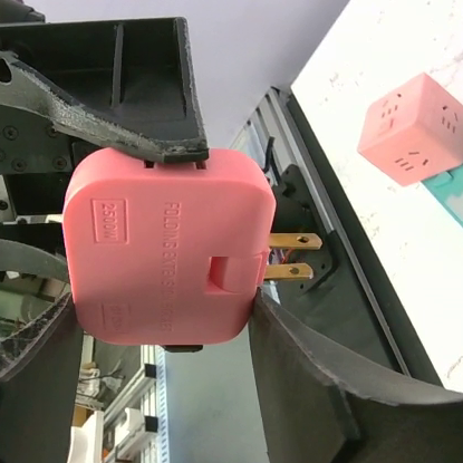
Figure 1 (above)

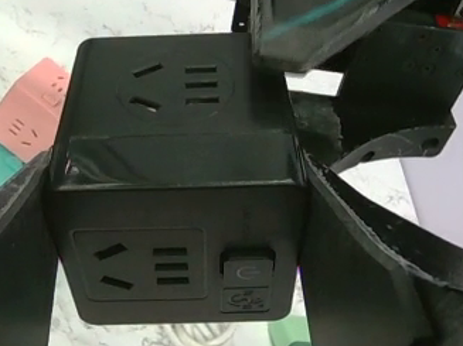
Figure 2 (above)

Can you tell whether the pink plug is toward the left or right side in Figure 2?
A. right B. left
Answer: B
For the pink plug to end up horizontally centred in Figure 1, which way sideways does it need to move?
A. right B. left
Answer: B
